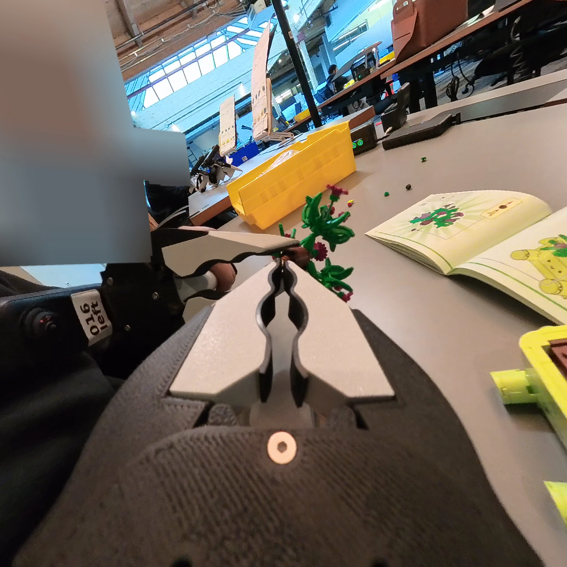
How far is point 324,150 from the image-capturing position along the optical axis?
50.6 cm

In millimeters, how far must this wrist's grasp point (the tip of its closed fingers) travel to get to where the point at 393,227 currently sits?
201

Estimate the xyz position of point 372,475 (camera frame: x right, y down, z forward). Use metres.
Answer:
(0.017, 0.037, 0.046)

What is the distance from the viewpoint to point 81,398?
212 mm

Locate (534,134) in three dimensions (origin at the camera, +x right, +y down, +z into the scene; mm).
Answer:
(334, -198, 317)

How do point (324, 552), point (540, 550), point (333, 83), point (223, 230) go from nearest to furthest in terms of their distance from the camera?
point (324, 552) < point (540, 550) < point (223, 230) < point (333, 83)

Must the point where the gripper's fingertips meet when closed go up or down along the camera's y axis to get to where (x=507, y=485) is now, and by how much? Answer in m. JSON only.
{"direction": "down", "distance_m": 0.105}

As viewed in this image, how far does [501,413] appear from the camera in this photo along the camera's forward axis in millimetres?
125

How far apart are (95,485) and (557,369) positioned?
15.7 centimetres

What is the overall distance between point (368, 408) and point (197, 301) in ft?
0.48

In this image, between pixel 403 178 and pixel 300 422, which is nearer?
pixel 300 422

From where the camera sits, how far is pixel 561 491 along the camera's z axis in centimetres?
9.0

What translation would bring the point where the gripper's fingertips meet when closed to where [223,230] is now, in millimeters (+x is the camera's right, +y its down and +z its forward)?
(-183, -148, 575)

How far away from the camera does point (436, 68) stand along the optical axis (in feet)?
5.39

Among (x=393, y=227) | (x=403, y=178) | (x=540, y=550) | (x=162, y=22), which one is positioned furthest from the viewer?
(x=162, y=22)

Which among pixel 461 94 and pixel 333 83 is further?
pixel 333 83

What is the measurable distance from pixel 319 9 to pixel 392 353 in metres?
7.62

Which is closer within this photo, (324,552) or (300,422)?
(324,552)

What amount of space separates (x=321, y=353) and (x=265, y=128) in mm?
1440

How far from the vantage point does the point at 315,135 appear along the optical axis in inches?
25.20

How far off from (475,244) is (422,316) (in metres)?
0.09

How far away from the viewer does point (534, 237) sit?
172 millimetres

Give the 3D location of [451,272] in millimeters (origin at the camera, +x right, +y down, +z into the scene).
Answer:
(140, -9, 198)

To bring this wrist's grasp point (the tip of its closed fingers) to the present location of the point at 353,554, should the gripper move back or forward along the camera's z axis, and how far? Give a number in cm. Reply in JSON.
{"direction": "back", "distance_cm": 11.5}

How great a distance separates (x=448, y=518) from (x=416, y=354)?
14.5 cm

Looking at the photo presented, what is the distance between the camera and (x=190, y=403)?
62 mm

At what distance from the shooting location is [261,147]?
4.14 metres
